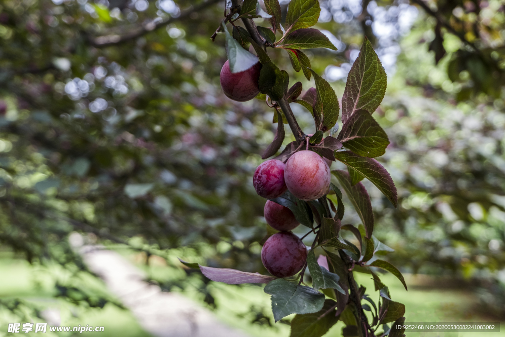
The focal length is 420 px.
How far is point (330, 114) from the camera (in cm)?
26.4
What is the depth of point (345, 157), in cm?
26.1
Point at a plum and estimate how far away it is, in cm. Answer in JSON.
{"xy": [307, 175], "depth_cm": 23.8}
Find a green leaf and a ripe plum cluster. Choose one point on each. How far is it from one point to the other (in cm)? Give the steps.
Green leaf: at (364, 83), depth ≈ 25.5 cm
Ripe plum cluster: at (277, 182), depth ≈ 25.9 cm
Gap across the image ≈ 8.0 cm
Depth gap = 25.9 - 25.5 = 0.4 cm
Total distance = sqrt(gap across the image^2 + depth gap^2) = sqrt(8.0^2 + 0.4^2) = 8.0 cm
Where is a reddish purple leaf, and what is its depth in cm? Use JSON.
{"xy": [233, 276], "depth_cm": 27.5}
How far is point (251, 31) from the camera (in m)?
0.257
